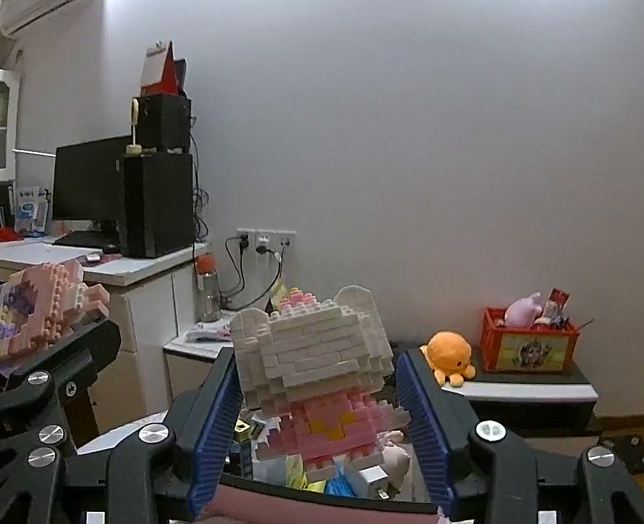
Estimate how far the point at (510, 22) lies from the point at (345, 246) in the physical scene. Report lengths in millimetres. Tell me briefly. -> Measured in 3D, the distance from the point at (345, 246) to the point at (510, 22) is 1086 mm.
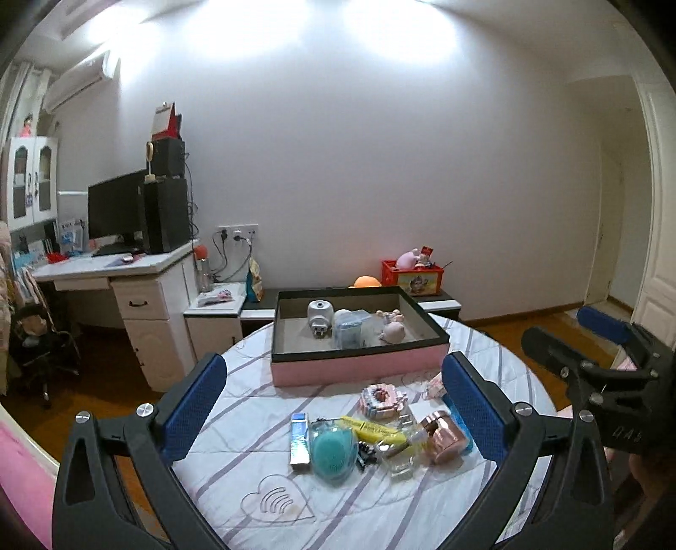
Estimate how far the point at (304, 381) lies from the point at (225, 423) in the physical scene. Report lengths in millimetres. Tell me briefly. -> Measured in 3D, the distance from the point at (225, 423) to the point at (304, 381) is 131 mm.
